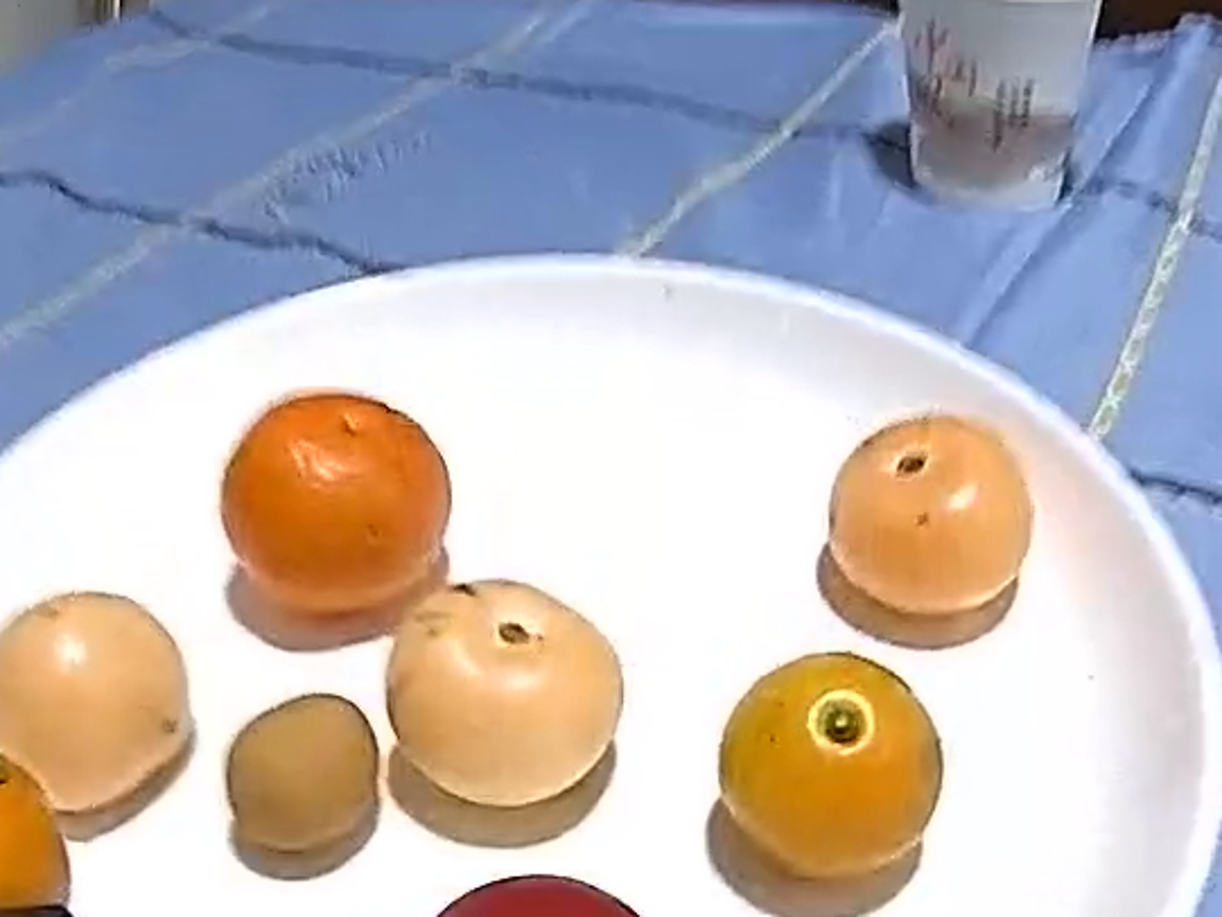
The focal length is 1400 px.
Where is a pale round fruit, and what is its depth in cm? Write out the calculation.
Pixel: (507, 696)
Opposite edges: (385, 694), (622, 694)
Size in pixels = 622 - 385 = 237 px
True size ≈ 4.0 cm
Depth = focal length * true size / size in pixels = 1400 * 4.0 / 237 = 23.6 cm
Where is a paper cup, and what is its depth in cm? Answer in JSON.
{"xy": [997, 12], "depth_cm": 38.0}
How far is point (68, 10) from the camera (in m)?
1.522
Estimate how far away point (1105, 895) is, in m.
0.203
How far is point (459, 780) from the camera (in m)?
0.235
